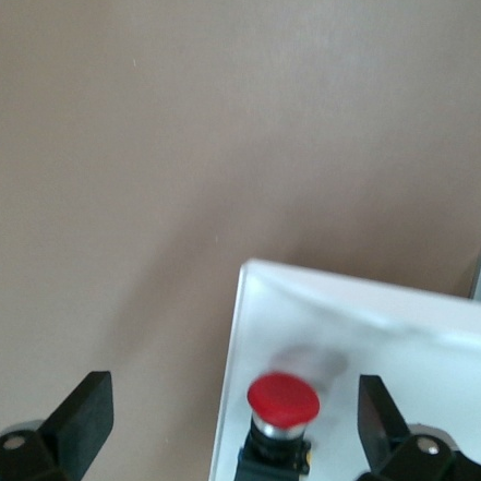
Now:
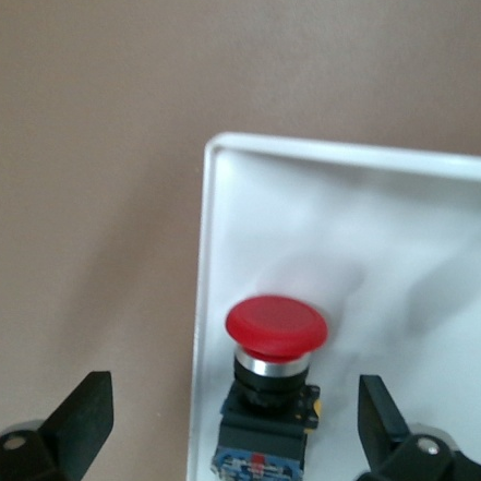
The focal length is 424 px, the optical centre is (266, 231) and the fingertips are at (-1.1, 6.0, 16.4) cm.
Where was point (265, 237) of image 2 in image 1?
[279, 333]
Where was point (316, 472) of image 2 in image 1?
out of view
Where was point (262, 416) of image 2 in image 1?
[268, 464]
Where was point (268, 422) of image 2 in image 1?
[273, 468]
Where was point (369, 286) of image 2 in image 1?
[351, 372]
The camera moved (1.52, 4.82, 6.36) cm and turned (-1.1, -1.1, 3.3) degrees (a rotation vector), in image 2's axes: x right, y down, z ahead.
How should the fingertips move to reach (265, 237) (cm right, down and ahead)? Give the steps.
In image 1: (279, 333)
Lens distortion: small
Without the rotation = (279, 333) rotated by (1.1, 1.1, -3.3) degrees = (293, 323)
Shift in y = 323 - 237 = 86 px
Pixels from centre = 323 - 231 = 92 px
Depth = (focal length · move down - pixels from centre · move ahead) / shift = (424 · 4.82 - 92 · 6.36) / 86 = (2043.68 - 585.12) / 86 = 1458.56 / 86 = 17.0 cm
Right of the camera = (x - centre x) · depth / focal length = (265 - 266) · 17.0 / 424 = 0.0 cm
Down from the camera = (y - centre y) · depth / focal length = (237 - 231) · 17.0 / 424 = 0.2 cm
Offset = (right, down, depth) - fingertips = (0.0, 0.2, 17.0) - (-1.1, 6.0, 16.4) = (1.1, -5.8, 0.6) cm
Between the fingers? no
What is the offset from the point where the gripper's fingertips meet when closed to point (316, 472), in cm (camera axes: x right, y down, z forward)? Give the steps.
In image 1: out of view, so can't triangulate
Depth ≈ 19.4 cm
Right of the camera ≈ 2.3 cm
Down from the camera ≈ 11.2 cm
Offset = (right, down, depth) - fingertips = (2.3, 11.2, 19.4) - (-1.1, 6.0, 16.4) = (3.4, 5.2, 3.0) cm
Between the fingers? no
